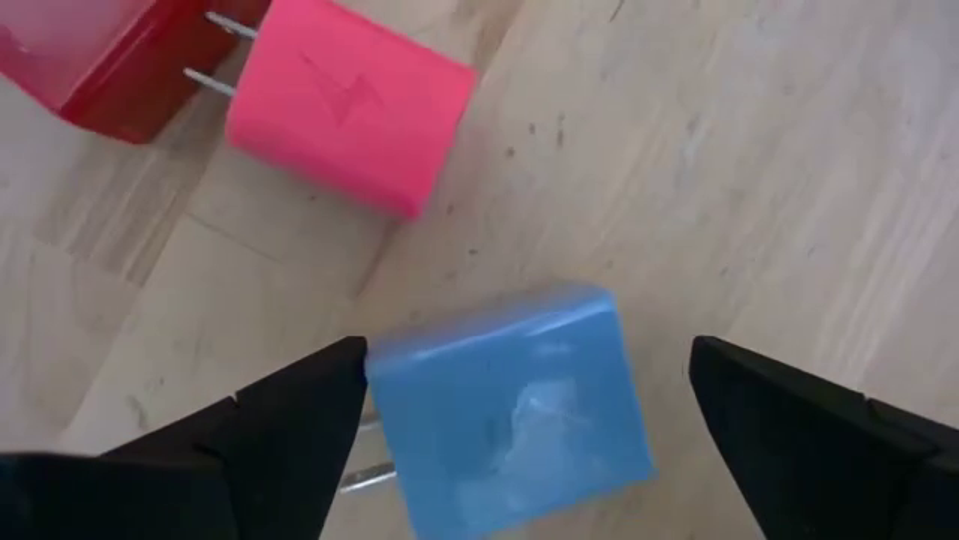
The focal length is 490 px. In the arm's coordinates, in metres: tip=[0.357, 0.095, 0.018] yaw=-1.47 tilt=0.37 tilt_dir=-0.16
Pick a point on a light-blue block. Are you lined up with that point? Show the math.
Light-blue block: pixel (510, 408)
Where the gripper would land: (529, 354)
Error right in the image ~ -0.006 m
Error up in the image ~ -0.009 m
Image right, in the arm's axes = (cos(yaw), sin(yaw)) = (cos(-1.47), sin(-1.47)) = (0.101, -0.995)
Image up, in the arm's axes = (-sin(yaw), cos(yaw)) = (0.995, 0.101)
Move = error right * image right + error up * image up = -0.006 * (0.101, -0.995) + (-0.009) * (0.995, 0.101) = (-0.010, 0.005) m
Goal = tip + move = (0.357, 0.095) + (-0.010, 0.005) = (0.347, 0.100) m
Length of the move = sqrt((-0.010)**2 + 0.005**2) = 0.011 m
Lined up (within 0.02 m)? 0.011 < 0.02, so yes
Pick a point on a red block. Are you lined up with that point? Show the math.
Red block: pixel (81, 60)
Where the gripper would land: (529, 354)
Error right in the image ~ -0.084 m
Error up in the image ~ 0.055 m
Image right, in the arm's axes = (cos(yaw), sin(yaw)) = (cos(-1.47), sin(-1.47)) = (0.101, -0.995)
Image up, in the arm's axes = (-sin(yaw), cos(yaw)) = (0.995, 0.101)
Move = error right * image right + error up * image up = -0.084 * (0.101, -0.995) + 0.055 * (0.995, 0.101) = (0.046, 0.089) m
Goal = tip + move = (0.357, 0.095) + (0.046, 0.089) = (0.403, 0.184) m
Length of the move = sqrt(0.046**2 + 0.089**2) = 0.100 m
Lined up (within 0.02 m)? 0.100 >= 0.02, so no
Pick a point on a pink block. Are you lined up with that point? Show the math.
Pink block: pixel (351, 102)
Where the gripper would land: (529, 354)
Error right in the image ~ -0.036 m
Error up in the image ~ 0.048 m
Image right, in the arm's axes = (cos(yaw), sin(yaw)) = (cos(-1.47), sin(-1.47)) = (0.101, -0.995)
Image up, in the arm's axes = (-sin(yaw), cos(yaw)) = (0.995, 0.101)
Move = error right * image right + error up * image up = -0.036 * (0.101, -0.995) + 0.048 * (0.995, 0.101) = (0.044, 0.041) m
Goal = tip + move = (0.357, 0.095) + (0.044, 0.041) = (0.401, 0.136) m
Length of the move = sqrt(0.044**2 + 0.041**2) = 0.060 m
Lined up (within 0.02 m)? 0.060 >= 0.02, so no
